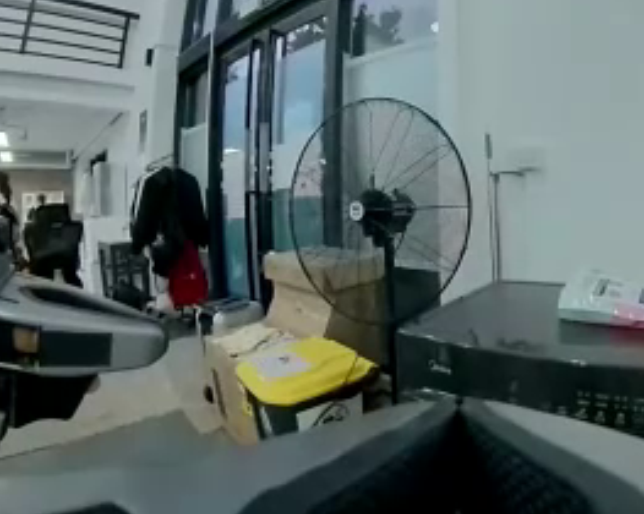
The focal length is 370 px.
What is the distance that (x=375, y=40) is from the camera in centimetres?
201.4

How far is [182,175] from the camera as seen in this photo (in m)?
3.348

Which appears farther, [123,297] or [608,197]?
[123,297]

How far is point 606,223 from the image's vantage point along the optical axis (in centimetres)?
92.7

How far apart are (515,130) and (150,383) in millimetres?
2598

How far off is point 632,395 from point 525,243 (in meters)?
0.884

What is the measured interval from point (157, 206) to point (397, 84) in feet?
7.538

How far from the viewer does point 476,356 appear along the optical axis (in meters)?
0.548

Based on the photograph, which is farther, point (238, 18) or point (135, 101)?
point (135, 101)

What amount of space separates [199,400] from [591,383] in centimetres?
221.0

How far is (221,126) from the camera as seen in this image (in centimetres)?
342.4

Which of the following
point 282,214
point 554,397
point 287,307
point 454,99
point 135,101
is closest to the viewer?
point 554,397

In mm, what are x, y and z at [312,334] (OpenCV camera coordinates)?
(-53, 360, 1786)

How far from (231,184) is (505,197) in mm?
2603

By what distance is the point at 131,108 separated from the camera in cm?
473.1

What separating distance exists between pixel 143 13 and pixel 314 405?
561.7cm

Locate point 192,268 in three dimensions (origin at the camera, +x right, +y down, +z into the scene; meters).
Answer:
(-1.109, 0.100, 3.304)

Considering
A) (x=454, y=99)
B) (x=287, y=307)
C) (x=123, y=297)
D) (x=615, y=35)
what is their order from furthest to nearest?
(x=123, y=297) → (x=287, y=307) → (x=454, y=99) → (x=615, y=35)

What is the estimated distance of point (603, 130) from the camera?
2.923 ft

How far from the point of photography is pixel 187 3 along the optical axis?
13.169 ft

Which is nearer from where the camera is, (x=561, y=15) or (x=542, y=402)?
(x=542, y=402)

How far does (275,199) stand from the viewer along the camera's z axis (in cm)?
284.6

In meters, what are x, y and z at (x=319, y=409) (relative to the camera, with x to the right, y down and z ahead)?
(-0.025, 0.485, 1.184)
